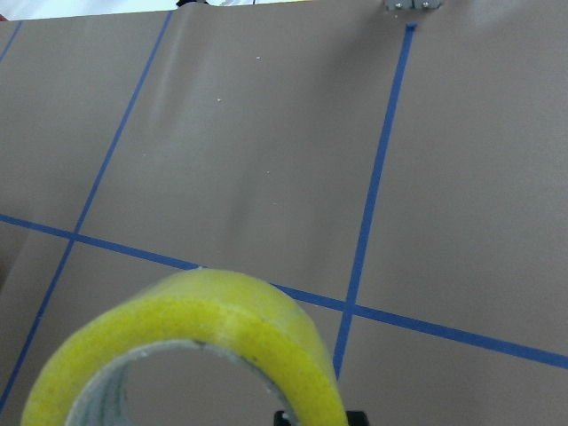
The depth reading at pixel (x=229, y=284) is 135 mm.
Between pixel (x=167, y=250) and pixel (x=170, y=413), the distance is 183 mm.
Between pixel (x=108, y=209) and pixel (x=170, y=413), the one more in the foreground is pixel (x=170, y=413).
